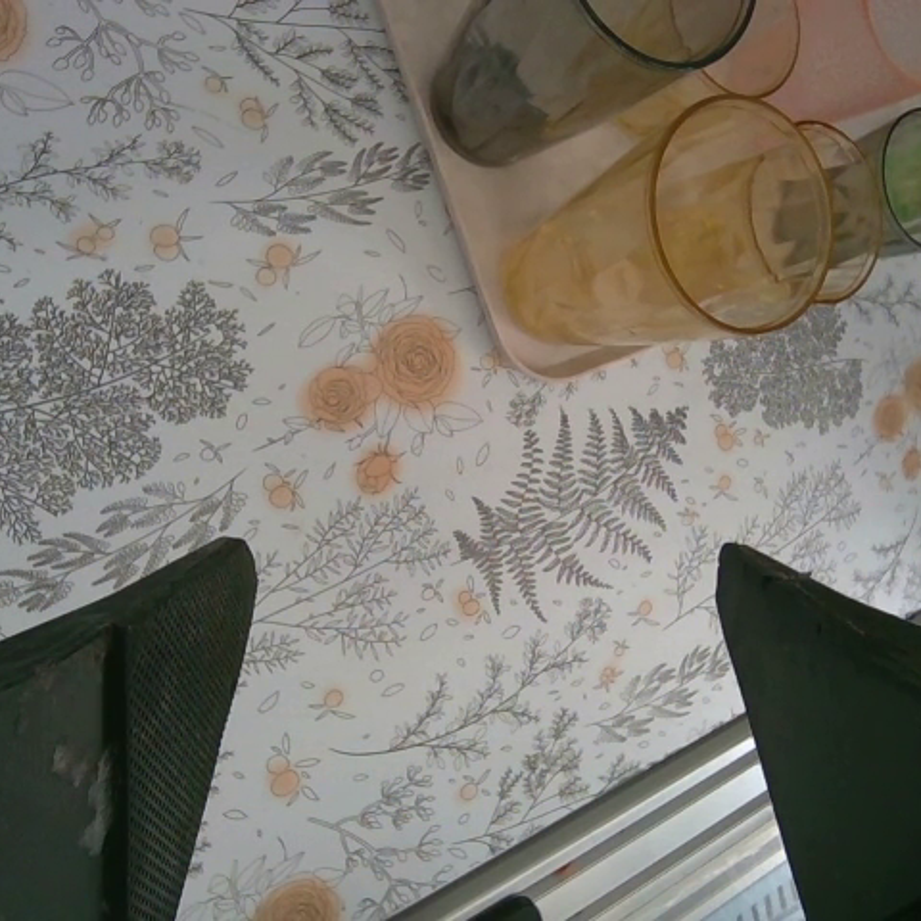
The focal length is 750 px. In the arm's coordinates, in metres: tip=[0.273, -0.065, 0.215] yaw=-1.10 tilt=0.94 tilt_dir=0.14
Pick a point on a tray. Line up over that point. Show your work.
Tray: at (497, 202)
Where the gripper would land: (303, 504)
Error right in the picture ~ 0.095 m
Error up in the picture ~ 0.148 m
Picture right, in the arm's axes = (cos(yaw), sin(yaw)) = (cos(-1.10), sin(-1.10)) = (0.454, -0.891)
Picture up, in the arm's axes = (-sin(yaw), cos(yaw)) = (0.891, 0.454)
Move = error right * picture right + error up * picture up = 0.095 * (0.454, -0.891) + 0.148 * (0.891, 0.454) = (0.175, -0.017) m
Target = tip + move = (0.273, -0.065) + (0.175, -0.017) = (0.448, -0.082) m
Distance to move = sqrt(0.175**2 + (-0.017)**2) = 0.176 m
Lined up already (within 0.02 m)? 0.176 >= 0.02, so no
